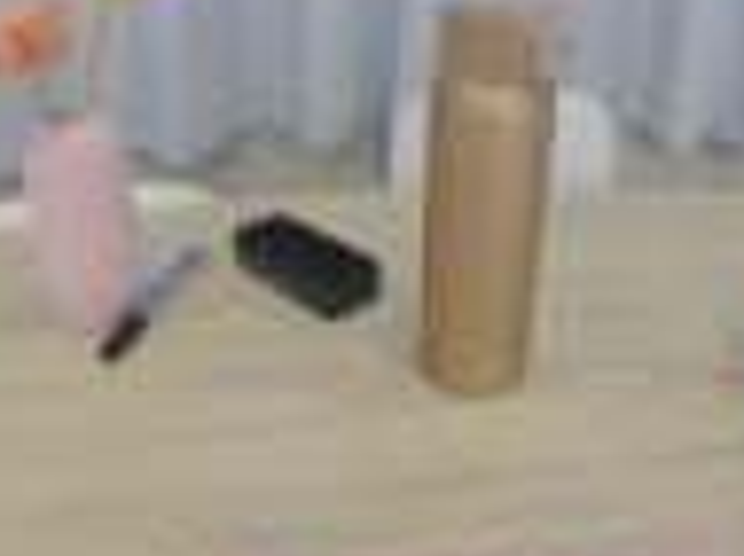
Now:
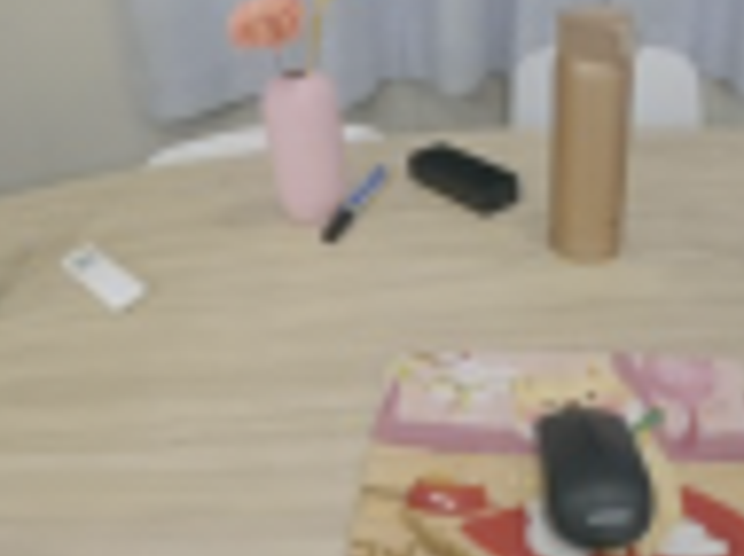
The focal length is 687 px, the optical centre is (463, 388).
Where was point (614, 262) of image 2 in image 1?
[516, 394]
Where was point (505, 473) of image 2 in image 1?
out of view
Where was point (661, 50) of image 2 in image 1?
[573, 94]
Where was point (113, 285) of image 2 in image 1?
out of view
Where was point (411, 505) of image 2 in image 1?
out of view
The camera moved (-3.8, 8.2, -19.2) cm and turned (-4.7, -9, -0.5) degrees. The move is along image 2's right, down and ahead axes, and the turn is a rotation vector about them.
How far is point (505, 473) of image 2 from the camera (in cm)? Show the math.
Match in image 1: out of view, so can't triangulate
Depth by eye ≈ 40.5 cm
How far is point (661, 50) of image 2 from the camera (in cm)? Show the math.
Match in image 1: (573, 94)
Lens distortion: too large to triangulate
Depth by eye ≈ 109.2 cm
